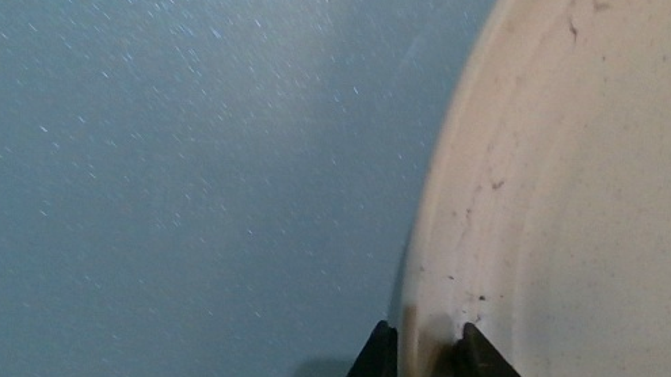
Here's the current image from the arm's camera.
How much does the wrist need to advance for the fingertips to be even with the plate at (620, 235)? 0.7 inches.
Would the tool's pointing direction hit within 0.9 inches of the plate at (620, 235)? No.
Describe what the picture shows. A pale, round-edged object with dark specks lies against a speckled blue-grey surface, with the dark tips of a gripper at the bottom edge.
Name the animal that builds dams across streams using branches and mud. The beaver builds dams from branches and mud.
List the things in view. A speckled blue-grey surface, a pale object with a curved rim, and dark gripper tips.
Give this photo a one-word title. Closeup
